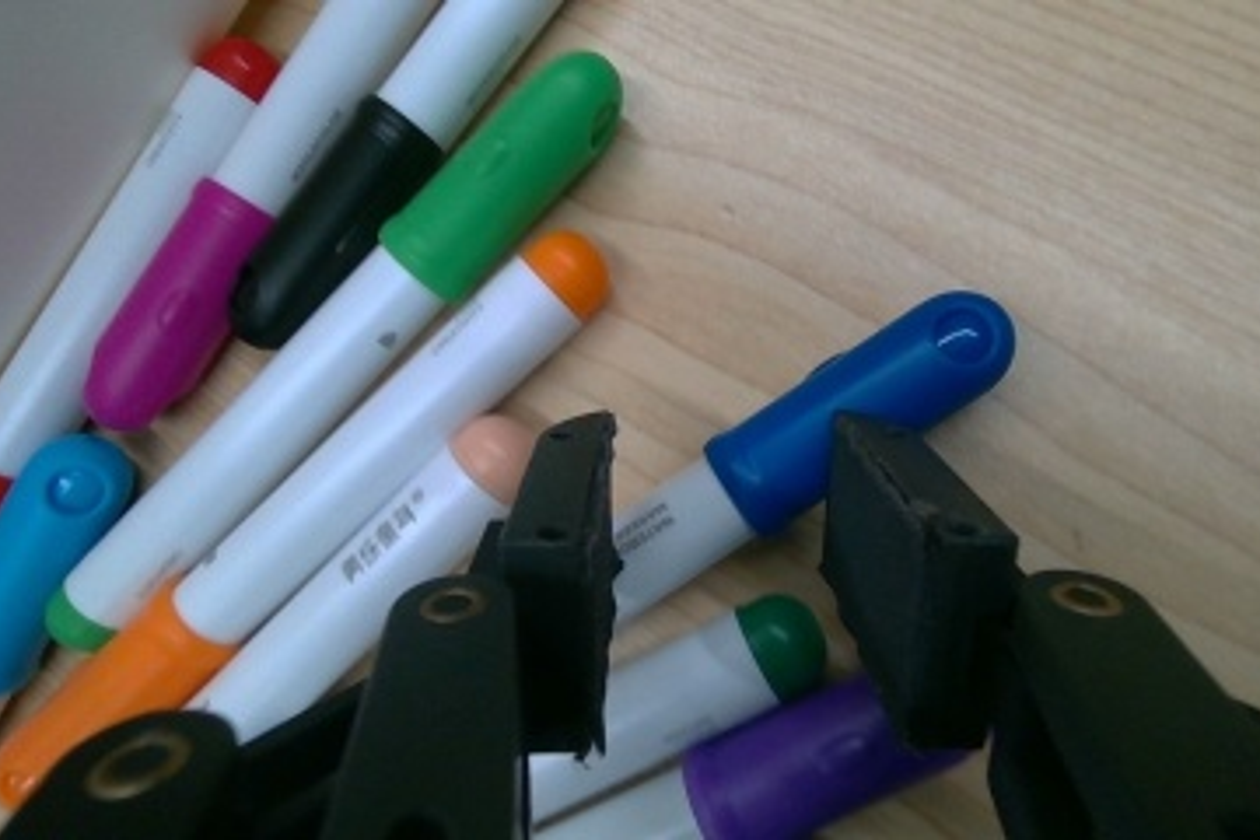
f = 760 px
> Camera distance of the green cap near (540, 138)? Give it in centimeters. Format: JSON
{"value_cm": 12.2}
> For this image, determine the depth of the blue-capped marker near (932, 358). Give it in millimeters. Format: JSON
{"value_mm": 107}
